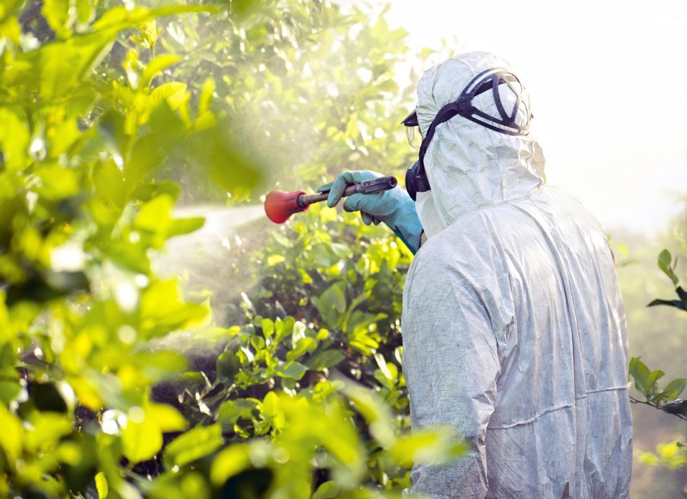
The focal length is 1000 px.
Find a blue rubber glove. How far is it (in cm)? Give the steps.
Location: (379, 206)
Endpoints: (334, 181), (422, 231)
Span in the image = sqrt((422 - 334)^2 + (231 - 181)^2) = 101 px
Physical span: about 22.9 cm
Depth = focal length * physical span / span in the image = 1000 * 22.9 / 101 = 226.7 cm
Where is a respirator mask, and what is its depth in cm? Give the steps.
Location: (472, 114)
Endpoints: (405, 174), (521, 84)
Span in the image = sqrt((521 - 405)^2 + (174 - 84)^2) = 147 px
Physical span: about 27.6 cm
Depth = focal length * physical span / span in the image = 1000 * 27.6 / 147 = 187.8 cm
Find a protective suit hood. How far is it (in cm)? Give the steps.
Location: (470, 148)
Endpoints: (460, 54), (477, 208)
Span in the image = sqrt((477 - 460)^2 + (208 - 54)^2) = 155 px
Physical span: about 29.6 cm
Depth = focal length * physical span / span in the image = 1000 * 29.6 / 155 = 191.0 cm
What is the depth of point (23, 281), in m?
1.004
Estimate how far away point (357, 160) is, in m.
2.750
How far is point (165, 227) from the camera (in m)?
0.991
